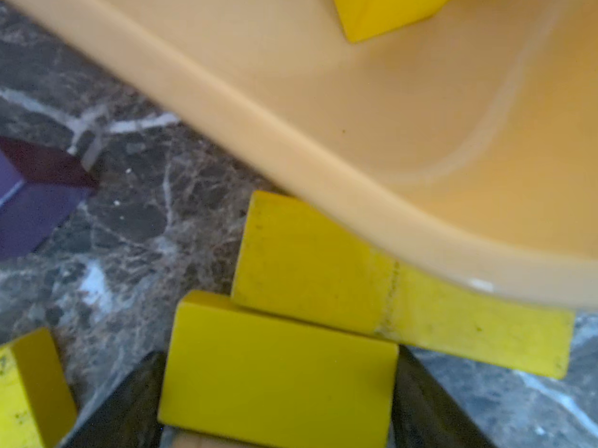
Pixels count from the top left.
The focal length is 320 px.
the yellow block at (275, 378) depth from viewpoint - 83 mm
